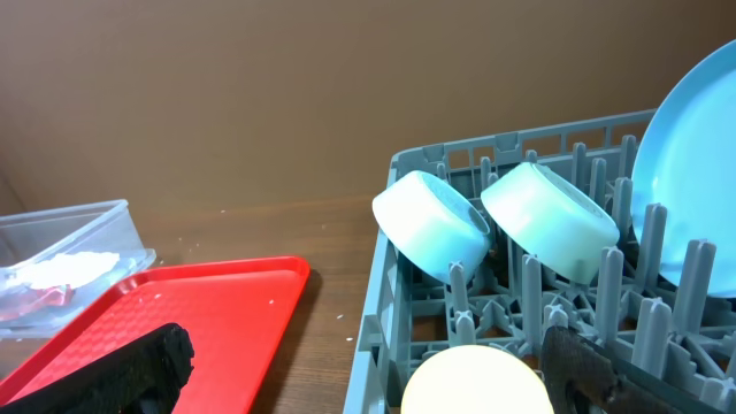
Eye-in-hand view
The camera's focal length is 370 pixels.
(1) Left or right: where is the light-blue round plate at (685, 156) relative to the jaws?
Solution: right
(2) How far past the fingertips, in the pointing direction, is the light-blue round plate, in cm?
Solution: 24.3
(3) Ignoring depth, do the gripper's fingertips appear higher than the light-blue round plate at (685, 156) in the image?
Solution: no
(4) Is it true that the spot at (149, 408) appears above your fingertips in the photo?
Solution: no
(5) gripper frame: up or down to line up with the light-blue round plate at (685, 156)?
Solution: down
